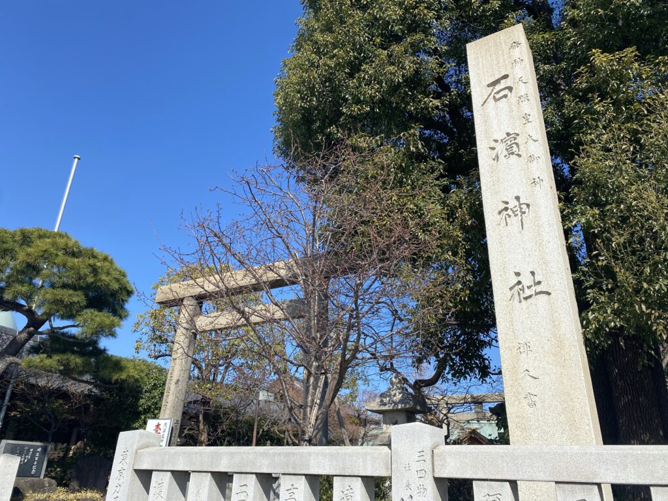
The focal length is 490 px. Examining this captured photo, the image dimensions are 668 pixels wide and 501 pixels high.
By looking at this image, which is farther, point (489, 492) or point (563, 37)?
point (563, 37)

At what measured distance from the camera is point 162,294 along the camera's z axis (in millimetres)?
8414

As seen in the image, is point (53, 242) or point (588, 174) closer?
point (588, 174)

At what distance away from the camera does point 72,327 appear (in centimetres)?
935

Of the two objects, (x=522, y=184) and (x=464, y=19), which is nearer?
(x=522, y=184)

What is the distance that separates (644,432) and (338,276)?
424cm

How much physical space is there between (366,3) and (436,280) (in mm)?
4988

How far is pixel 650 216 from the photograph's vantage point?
5.12m

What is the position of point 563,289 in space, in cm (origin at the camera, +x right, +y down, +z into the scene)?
(229, 39, 486)

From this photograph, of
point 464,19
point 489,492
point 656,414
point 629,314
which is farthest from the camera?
point 464,19

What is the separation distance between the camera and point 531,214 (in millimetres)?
5340

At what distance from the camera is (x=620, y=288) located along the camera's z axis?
5.20 m

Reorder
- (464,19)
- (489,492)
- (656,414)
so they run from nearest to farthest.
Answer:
(489,492) → (656,414) → (464,19)

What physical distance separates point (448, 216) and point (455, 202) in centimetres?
25

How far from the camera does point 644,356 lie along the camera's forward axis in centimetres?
585

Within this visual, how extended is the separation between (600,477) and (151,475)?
3111 millimetres

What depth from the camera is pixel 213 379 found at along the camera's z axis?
11875 mm

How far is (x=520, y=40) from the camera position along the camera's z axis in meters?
6.14

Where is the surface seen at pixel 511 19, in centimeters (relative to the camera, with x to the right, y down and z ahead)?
(271, -353, 743)

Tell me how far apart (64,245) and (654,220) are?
31.7 feet

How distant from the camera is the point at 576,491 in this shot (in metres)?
2.14

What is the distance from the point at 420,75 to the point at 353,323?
4.34 m

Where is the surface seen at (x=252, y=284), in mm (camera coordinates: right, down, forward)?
(-1089, 447, 6477)
